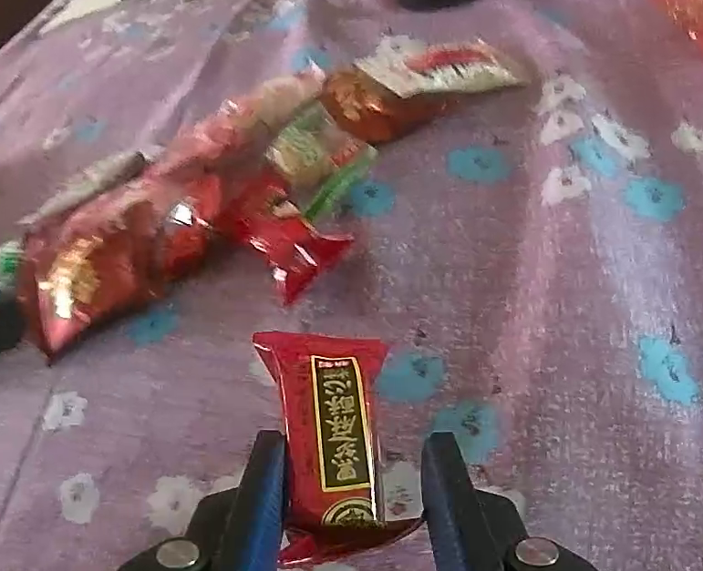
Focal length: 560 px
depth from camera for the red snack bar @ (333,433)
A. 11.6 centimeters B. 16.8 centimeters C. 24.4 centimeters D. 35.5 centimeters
A
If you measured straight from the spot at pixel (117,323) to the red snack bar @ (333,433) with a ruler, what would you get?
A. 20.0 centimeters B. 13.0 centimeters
B
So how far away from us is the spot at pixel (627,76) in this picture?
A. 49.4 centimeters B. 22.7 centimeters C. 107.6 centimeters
B
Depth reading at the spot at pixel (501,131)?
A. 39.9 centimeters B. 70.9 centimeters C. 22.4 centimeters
C
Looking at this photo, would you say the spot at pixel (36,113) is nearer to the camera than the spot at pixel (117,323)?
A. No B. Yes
A
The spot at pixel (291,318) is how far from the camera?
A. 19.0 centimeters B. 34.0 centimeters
A
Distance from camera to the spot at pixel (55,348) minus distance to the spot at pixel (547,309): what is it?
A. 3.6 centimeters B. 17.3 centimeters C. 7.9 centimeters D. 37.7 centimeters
A
